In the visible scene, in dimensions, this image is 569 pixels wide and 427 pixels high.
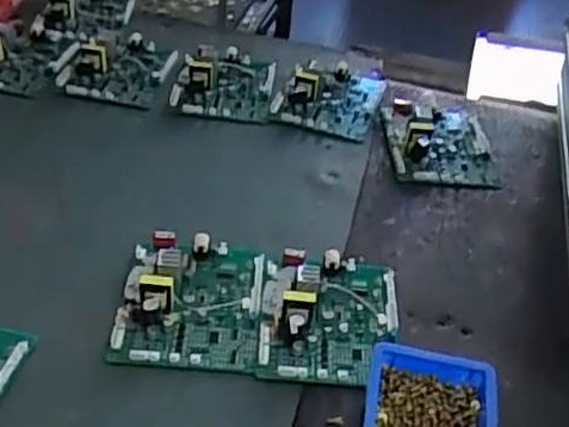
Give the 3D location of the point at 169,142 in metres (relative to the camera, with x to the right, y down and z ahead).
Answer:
(-0.140, -0.087, 0.900)

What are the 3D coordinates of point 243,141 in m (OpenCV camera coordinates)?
(-0.049, -0.087, 0.884)

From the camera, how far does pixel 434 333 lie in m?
0.677

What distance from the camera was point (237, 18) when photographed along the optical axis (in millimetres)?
1652

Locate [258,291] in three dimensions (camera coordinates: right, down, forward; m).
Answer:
(-0.024, 0.072, 0.675)

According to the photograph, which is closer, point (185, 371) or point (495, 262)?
point (185, 371)

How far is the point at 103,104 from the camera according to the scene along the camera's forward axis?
0.891 meters

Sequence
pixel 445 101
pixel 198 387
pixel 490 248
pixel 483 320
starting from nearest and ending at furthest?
pixel 198 387 < pixel 483 320 < pixel 490 248 < pixel 445 101

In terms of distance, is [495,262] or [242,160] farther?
[242,160]

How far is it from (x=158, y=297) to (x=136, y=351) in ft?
0.157

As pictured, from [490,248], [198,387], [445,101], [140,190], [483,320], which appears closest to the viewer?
[198,387]

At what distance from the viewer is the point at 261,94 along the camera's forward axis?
35.95 inches

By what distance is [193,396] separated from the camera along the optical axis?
1.942 feet

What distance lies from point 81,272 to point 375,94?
44.1 centimetres

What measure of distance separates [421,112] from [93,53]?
41.0 centimetres

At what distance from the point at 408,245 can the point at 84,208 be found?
348mm

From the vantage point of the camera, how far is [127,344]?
2.060 ft

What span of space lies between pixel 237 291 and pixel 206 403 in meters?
0.120

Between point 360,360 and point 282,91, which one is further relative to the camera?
point 282,91

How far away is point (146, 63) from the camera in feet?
3.096

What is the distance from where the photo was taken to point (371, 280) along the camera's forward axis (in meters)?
0.710

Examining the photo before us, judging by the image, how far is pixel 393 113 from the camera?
0.945 m

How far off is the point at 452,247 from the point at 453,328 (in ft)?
0.385
